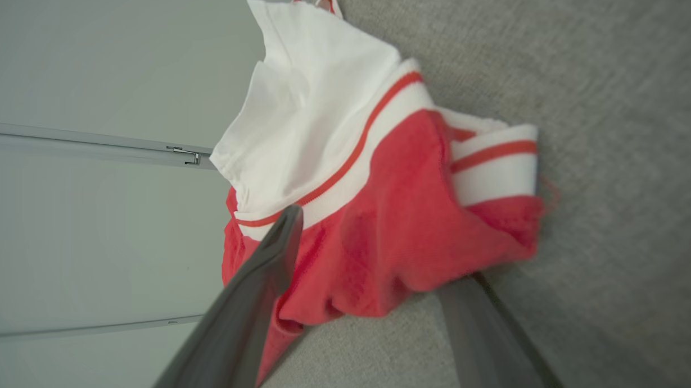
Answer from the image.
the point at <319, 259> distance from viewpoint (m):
0.12
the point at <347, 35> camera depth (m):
0.11
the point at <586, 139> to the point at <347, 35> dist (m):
0.09
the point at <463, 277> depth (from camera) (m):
0.07
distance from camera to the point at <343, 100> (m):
0.12
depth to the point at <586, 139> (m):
0.06
